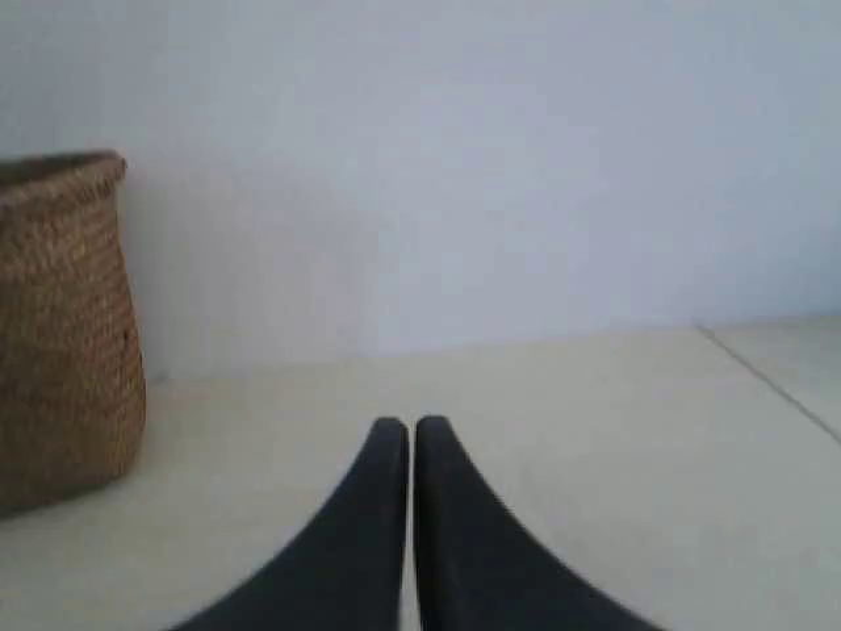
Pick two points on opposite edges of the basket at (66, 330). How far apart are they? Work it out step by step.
Real size ≈ 30.1 cm
Opposite edges: (73, 154), (73, 496)
Size in pixels = 496 - 154 = 342 px
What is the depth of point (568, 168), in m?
0.654
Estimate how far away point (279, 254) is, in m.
0.660
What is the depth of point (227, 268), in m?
0.661
